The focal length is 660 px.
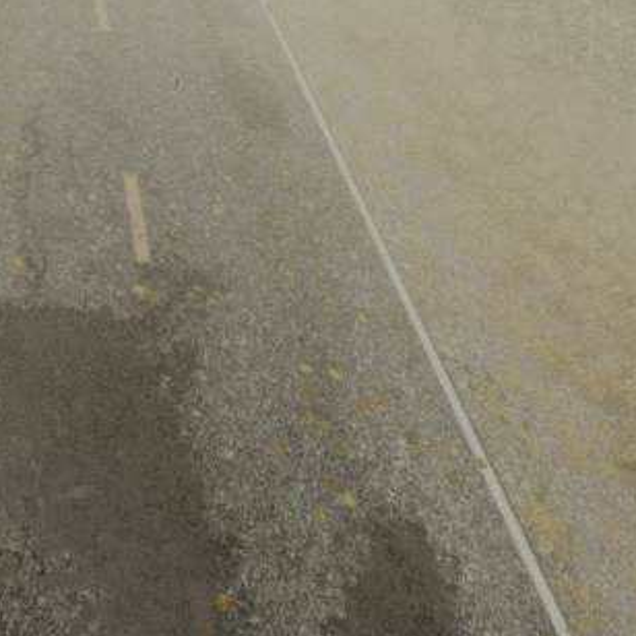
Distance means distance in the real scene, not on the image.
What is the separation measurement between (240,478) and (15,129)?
16.8ft

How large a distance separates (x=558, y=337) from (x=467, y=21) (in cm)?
1031

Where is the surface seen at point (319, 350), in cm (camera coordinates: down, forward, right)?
(35, 767, -5)

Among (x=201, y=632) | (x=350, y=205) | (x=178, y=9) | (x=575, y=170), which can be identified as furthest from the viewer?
(x=575, y=170)

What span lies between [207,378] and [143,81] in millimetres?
5261

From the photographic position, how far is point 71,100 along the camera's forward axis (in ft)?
27.7

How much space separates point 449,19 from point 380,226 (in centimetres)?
1010

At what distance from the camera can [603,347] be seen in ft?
33.6

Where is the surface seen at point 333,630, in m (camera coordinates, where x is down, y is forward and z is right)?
(2.56, 5.68, 0.07)

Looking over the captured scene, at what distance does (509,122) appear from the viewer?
13.9 m

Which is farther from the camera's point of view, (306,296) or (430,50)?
(430,50)

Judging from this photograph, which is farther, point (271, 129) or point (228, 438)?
point (271, 129)

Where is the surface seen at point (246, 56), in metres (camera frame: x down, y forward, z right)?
(-4.63, 11.44, -1.31)

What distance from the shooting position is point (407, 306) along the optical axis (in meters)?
9.05

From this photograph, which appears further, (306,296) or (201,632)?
(306,296)

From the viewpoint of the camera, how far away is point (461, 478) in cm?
754

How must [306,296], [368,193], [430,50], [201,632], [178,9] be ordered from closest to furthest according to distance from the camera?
[201,632] < [306,296] < [368,193] < [178,9] < [430,50]

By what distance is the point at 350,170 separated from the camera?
1059 cm

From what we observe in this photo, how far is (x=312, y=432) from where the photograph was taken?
687 cm

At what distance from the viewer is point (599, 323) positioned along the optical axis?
11396mm

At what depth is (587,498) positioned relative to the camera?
28.0 ft

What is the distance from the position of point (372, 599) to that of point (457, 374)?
11.5 ft

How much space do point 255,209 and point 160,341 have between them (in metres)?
2.82
